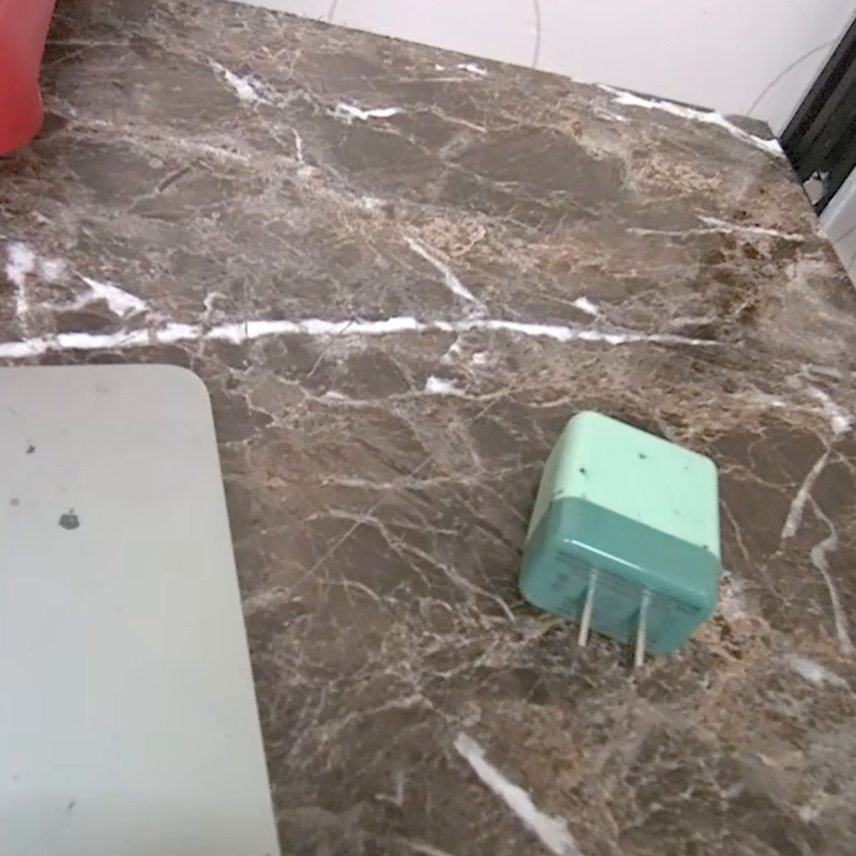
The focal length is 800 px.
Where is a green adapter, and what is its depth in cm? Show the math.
Location: (620, 558)
Edge pixels: (596, 628), (665, 441)
Span in the image = √((665 − 596)² + (628 − 441)²) = 199 px
Actual span ≈ 4.8 cm
Depth = focal length × actual span / span in the image = 800 × 4.8 / 199 = 19.3 cm
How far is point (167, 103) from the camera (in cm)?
29.0
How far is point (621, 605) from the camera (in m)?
0.189
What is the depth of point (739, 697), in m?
0.199
